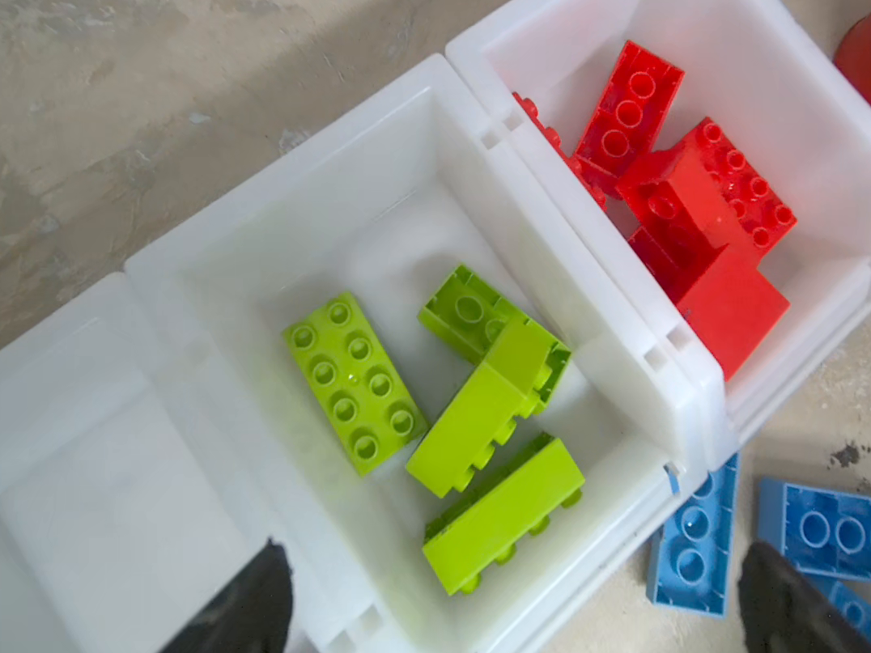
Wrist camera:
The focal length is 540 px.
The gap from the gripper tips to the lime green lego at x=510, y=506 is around 116 millimetres.
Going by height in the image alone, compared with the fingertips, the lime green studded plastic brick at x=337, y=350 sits higher.
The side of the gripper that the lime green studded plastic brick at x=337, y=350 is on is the left.
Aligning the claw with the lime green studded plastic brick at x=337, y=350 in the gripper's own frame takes 70 millimetres left and 43 millimetres down.
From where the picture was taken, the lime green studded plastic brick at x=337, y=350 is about 221 millimetres away.
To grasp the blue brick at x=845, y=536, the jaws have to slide right.
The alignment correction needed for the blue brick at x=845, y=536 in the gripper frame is 146 millimetres right and 120 millimetres down.
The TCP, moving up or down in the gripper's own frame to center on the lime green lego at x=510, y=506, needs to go 83 millimetres down.
